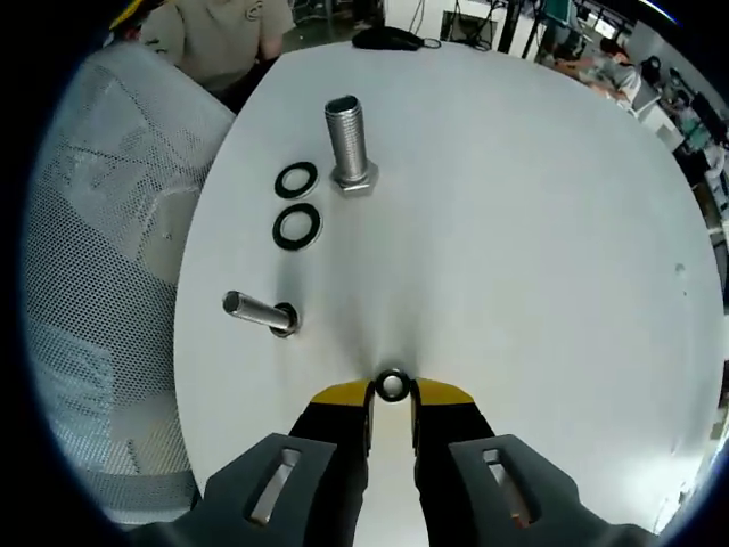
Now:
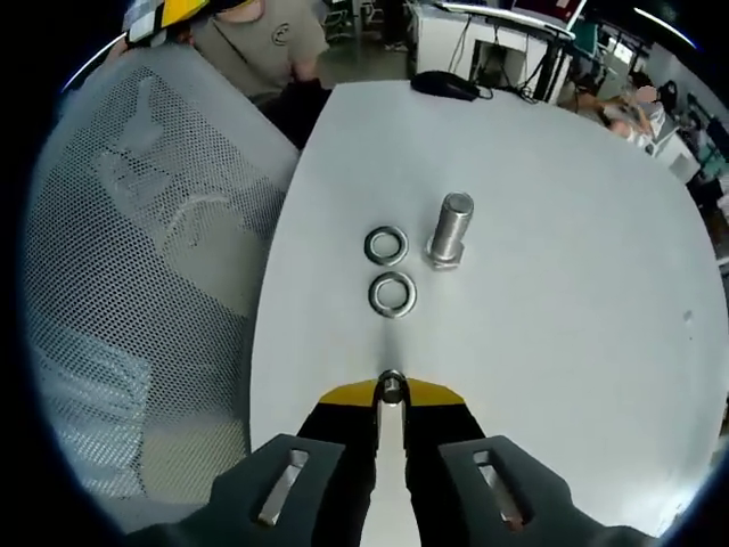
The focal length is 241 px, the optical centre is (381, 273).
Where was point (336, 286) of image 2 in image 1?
[249, 225]
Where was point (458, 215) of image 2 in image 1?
[342, 114]
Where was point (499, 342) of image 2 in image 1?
[430, 272]
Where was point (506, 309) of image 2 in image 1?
[438, 233]
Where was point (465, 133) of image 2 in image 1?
[403, 76]
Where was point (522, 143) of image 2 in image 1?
[468, 81]
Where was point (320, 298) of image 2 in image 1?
[234, 238]
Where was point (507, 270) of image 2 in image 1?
[439, 191]
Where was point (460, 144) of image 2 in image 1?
[395, 84]
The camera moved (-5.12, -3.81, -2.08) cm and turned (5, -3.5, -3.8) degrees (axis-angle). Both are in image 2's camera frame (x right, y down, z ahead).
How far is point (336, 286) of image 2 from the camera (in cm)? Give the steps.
In image 1: (249, 225)
Lens distortion: too large to triangulate
Depth by eye ≈ 18.7 cm
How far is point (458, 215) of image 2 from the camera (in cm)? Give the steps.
In image 1: (342, 114)
Lens distortion: too large to triangulate
Depth by eye ≈ 12.8 cm
